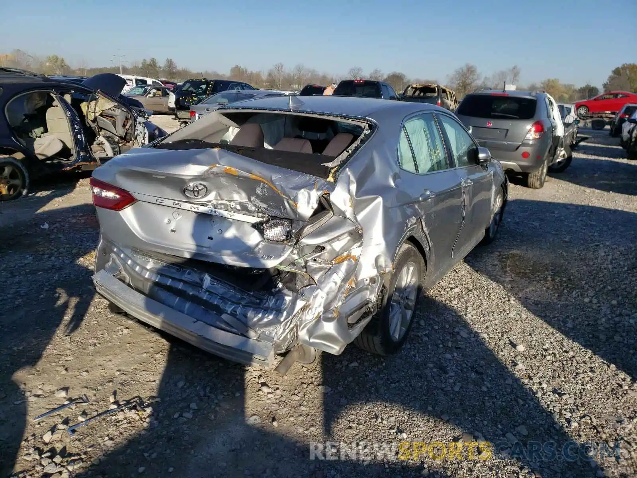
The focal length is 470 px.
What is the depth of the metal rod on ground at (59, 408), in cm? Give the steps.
Opposite edges: (33, 418), (88, 399)
True span ~ 33.8 cm
Span in the image = sqrt((88 - 33)**2 + (418 - 399)**2) = 58 px
Distance = focal length * true span / span in the image = 470 * 33.8 / 58 = 273.9 cm
